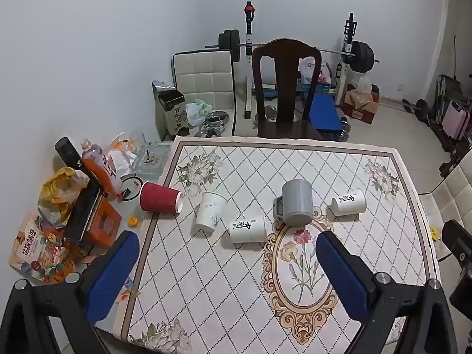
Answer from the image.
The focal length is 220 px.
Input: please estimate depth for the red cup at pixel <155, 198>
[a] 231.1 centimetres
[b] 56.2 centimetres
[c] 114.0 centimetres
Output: [b] 56.2 centimetres
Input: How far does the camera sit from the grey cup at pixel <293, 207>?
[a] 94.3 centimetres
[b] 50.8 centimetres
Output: [b] 50.8 centimetres
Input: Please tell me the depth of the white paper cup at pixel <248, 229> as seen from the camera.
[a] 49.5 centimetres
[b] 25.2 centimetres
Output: [a] 49.5 centimetres
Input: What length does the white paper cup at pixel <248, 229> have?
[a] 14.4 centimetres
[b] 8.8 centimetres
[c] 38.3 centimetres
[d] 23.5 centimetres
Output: [b] 8.8 centimetres
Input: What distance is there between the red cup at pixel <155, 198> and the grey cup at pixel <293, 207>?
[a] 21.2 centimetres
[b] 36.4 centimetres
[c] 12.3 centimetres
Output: [b] 36.4 centimetres
